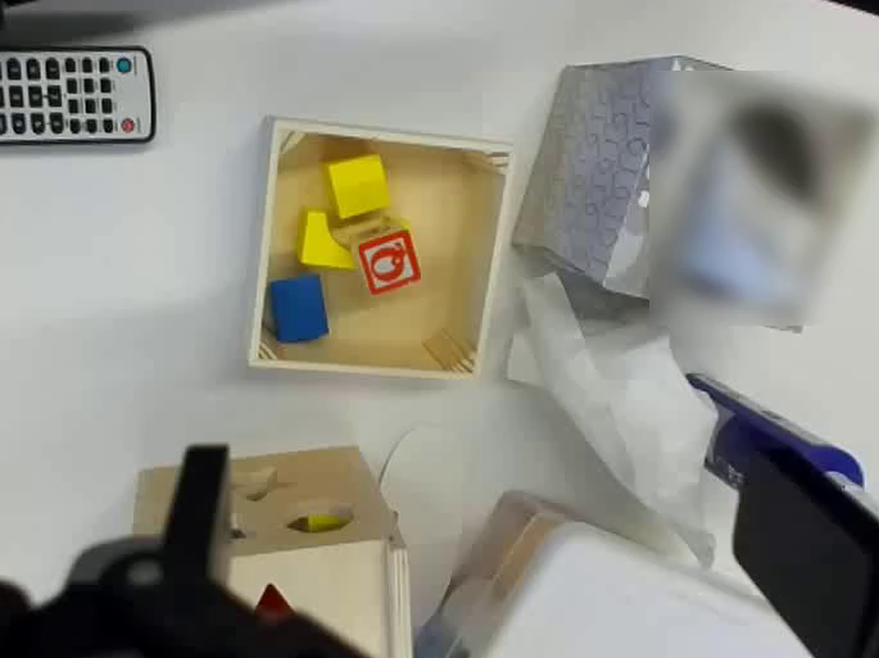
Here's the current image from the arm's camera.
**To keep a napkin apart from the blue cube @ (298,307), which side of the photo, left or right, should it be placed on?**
Right.

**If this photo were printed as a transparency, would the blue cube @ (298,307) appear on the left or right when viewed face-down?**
Right.

